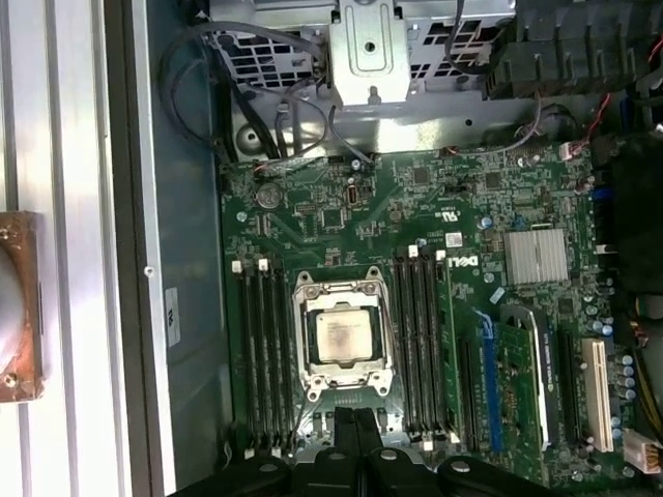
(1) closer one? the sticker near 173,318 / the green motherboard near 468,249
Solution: the sticker
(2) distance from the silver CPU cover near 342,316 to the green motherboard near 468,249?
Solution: 11.6 cm
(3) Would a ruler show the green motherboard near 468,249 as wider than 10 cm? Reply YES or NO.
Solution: YES
